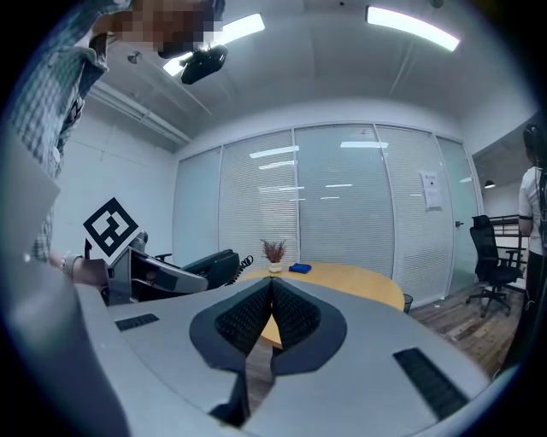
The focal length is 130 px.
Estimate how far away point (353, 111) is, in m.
1.263
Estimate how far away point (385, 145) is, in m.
1.133
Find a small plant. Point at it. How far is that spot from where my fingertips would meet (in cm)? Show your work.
Where the fingertips would meet: pixel (265, 276), depth ≈ 10.7 cm
Small plant: pixel (274, 251), depth ≈ 94.3 cm
Ahead = object depth − fingertip depth = 94.3 − 10.7 = 83.6 cm
Right of the fingertips ≈ 1.3 cm
Down from the fingertips ≈ 21.0 cm
Distance = √(ahead² + right² + down²) = √(83.6² + 1.3² + 21.0²) = 86.2 cm
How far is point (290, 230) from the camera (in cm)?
138.9
